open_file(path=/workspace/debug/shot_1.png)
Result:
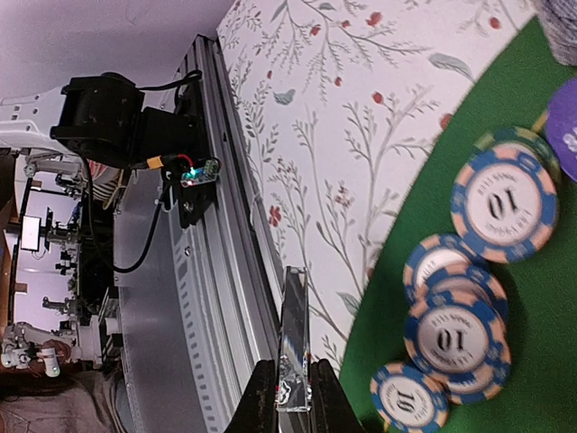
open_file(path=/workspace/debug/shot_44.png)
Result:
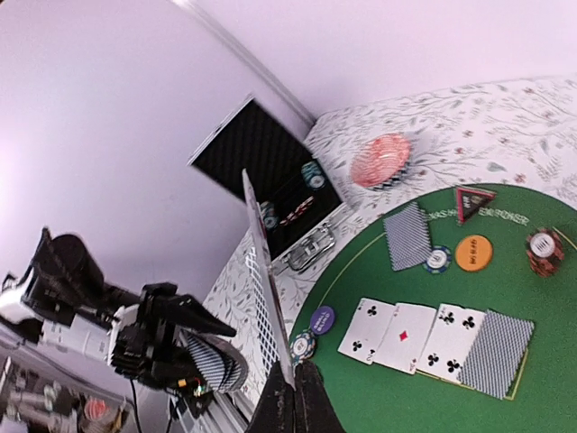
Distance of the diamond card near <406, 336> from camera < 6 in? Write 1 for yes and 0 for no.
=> 0
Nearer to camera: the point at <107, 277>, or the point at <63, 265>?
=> Out of the point at <107, 277> and the point at <63, 265>, closest to the camera is the point at <63, 265>.
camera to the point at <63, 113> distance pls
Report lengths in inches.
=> The point at <63, 113> is at a depth of 22.2 in.
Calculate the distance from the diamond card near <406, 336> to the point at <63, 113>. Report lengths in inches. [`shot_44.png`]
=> The segment joining the diamond card near <406, 336> and the point at <63, 113> has a length of 32.1 in.
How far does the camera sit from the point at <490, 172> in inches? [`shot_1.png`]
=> The camera's distance to the point at <490, 172> comes out to 3.7 in.
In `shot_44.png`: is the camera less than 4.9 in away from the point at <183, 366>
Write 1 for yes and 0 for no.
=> 0
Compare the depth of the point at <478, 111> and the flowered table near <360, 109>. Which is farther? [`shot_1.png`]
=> As for the point at <478, 111> and the flowered table near <360, 109>, the farther away is the flowered table near <360, 109>.
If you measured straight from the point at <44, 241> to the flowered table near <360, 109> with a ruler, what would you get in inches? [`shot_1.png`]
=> The distance from the point at <44, 241> to the flowered table near <360, 109> is 141.5 in.
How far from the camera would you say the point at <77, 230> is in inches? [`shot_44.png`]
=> As far as I can tell, the point at <77, 230> is 24.3 in from the camera.
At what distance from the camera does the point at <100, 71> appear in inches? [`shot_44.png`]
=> The depth of the point at <100, 71> is 23.5 in.
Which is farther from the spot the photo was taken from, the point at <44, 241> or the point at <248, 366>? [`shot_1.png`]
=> As for the point at <44, 241> and the point at <248, 366>, the farther away is the point at <44, 241>.
